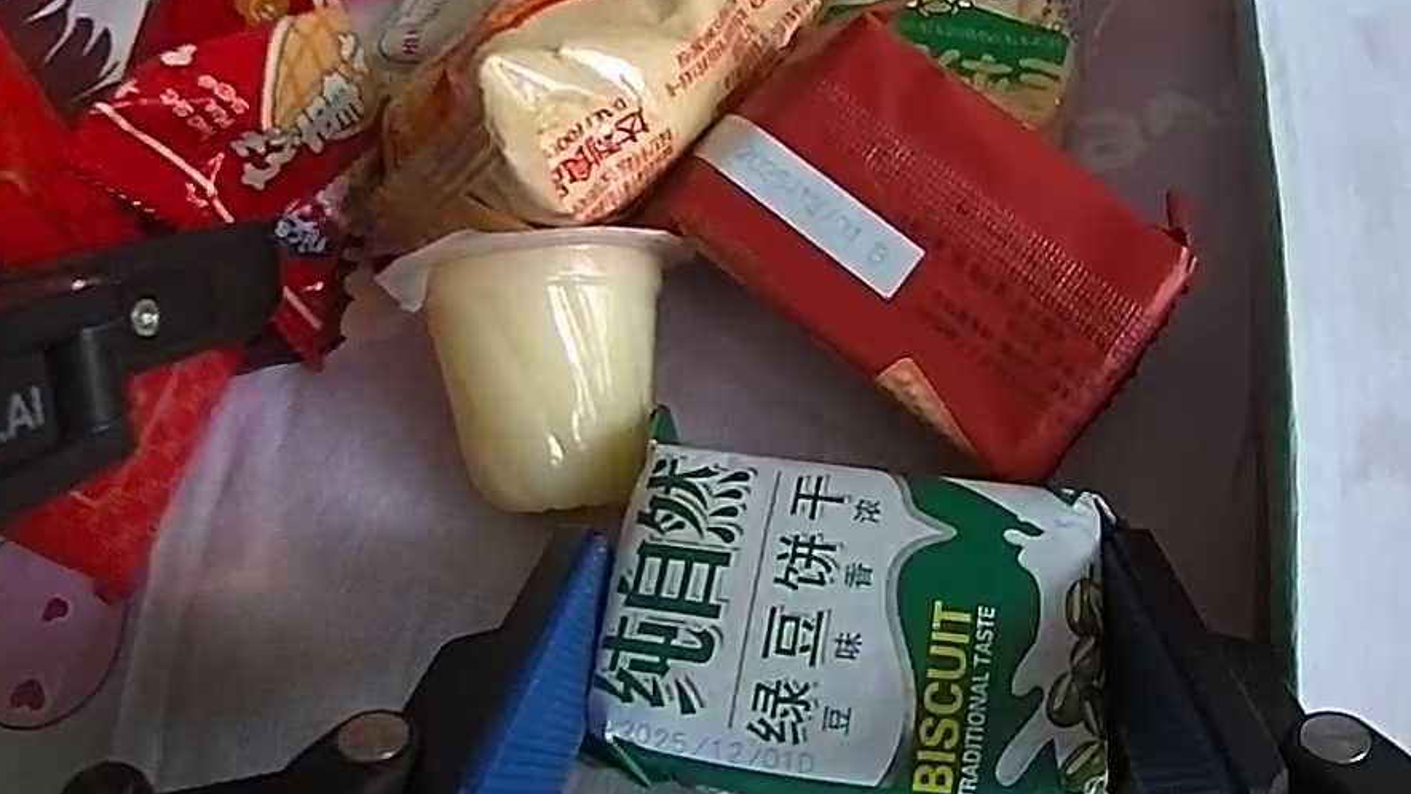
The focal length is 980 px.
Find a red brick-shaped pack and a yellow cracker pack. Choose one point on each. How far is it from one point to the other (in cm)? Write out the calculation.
Red brick-shaped pack: pixel (953, 248), depth ≈ 13.0 cm
Yellow cracker pack: pixel (661, 42), depth ≈ 13.6 cm
Offset in the image plane ≈ 5.0 cm
Depth offset = 13.6 - 13.0 = 0.6 cm
Total distance = sqrt(offset in the image plane^2 + depth offset^2) = sqrt(5.0^2 + 0.6^2) = 5.0 cm
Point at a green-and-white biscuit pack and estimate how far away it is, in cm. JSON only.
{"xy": [851, 643], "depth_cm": 10.5}
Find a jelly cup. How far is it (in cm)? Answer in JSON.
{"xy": [543, 358], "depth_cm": 13.1}
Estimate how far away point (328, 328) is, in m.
0.15
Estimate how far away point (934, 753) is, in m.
0.10
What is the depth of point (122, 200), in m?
0.12
